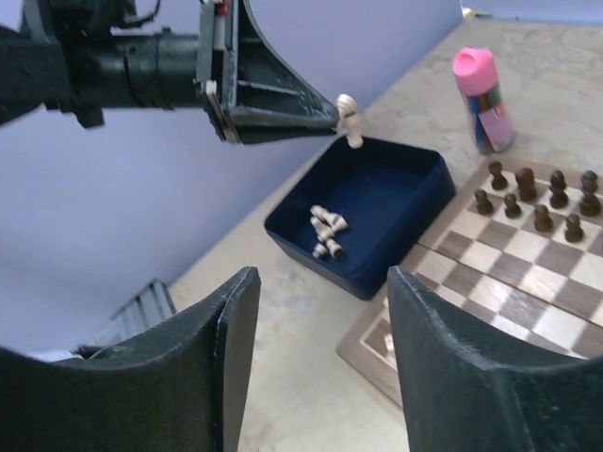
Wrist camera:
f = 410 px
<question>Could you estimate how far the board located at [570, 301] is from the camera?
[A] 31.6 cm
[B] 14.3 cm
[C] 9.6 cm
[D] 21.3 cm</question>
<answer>A</answer>
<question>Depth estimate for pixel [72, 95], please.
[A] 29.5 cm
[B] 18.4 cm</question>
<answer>A</answer>
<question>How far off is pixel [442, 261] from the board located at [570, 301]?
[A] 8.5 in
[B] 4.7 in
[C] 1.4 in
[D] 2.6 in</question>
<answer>B</answer>
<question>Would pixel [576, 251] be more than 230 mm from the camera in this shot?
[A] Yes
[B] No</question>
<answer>A</answer>
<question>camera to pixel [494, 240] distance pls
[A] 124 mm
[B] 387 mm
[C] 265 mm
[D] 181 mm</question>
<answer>B</answer>
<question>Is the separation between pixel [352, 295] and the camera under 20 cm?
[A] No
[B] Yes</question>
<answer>A</answer>
